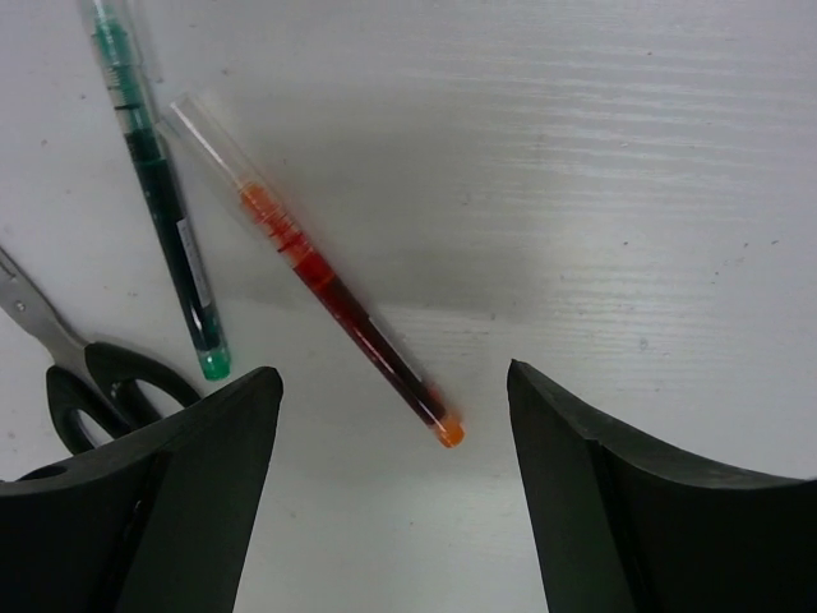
The scissors, left of the hand or right of it?
left

sideways move needed to align with the red pen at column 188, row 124?
left: 5.9 cm

how far do I still have to push forward to be even with the red pen
around 5.3 cm

